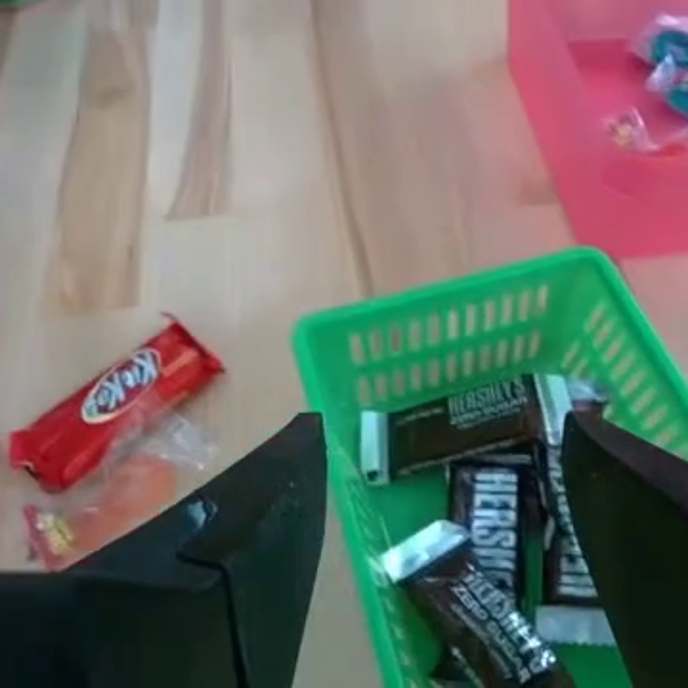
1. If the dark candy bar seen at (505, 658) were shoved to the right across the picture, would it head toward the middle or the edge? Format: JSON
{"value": "the edge"}
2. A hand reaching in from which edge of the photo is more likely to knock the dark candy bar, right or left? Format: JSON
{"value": "right"}
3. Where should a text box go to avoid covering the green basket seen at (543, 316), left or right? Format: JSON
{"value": "left"}
